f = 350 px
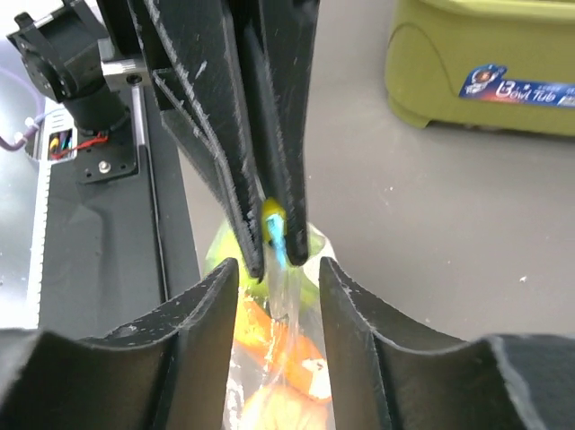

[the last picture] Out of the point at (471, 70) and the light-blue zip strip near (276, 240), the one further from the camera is the point at (471, 70).
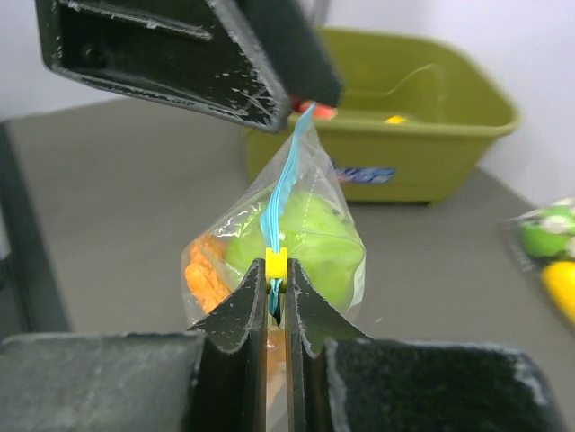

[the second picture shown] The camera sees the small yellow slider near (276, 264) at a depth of 5.2 inches.
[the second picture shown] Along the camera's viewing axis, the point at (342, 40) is 23.2 inches out.
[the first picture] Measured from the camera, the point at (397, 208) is 15.1 inches away.
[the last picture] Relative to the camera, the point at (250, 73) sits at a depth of 4.4 inches.
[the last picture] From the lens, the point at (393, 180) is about 19.3 inches away.
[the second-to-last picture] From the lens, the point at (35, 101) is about 19.4 inches away.
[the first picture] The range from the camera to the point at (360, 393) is 2.8 inches.
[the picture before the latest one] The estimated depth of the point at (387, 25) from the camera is 21.8 inches.
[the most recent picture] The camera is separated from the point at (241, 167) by 22.5 inches.
